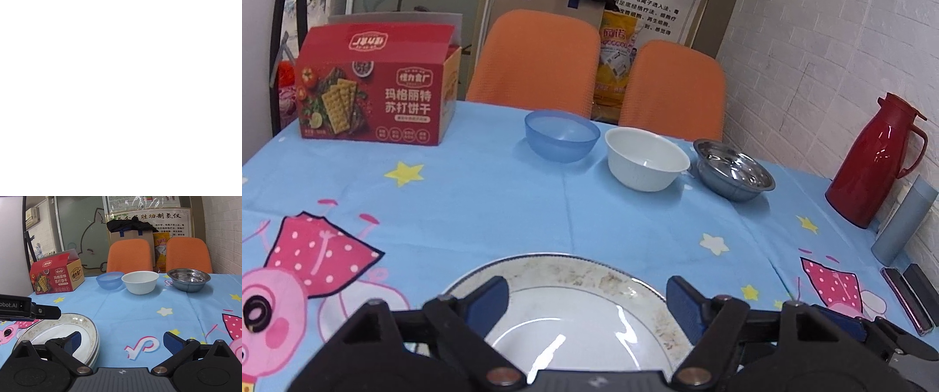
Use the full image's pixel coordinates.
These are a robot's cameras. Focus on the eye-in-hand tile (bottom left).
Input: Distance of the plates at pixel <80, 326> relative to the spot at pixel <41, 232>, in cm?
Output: 209.8 centimeters.
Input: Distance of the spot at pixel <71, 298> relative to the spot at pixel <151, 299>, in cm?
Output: 27.3 centimeters.
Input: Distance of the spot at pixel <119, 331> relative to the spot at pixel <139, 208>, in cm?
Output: 138.2 centimeters.
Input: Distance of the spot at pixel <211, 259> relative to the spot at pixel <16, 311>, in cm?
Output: 141.0 centimeters.
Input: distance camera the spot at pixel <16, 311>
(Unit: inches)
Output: 3.6 inches.
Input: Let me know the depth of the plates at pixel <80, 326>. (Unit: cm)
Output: 24.3 centimeters.
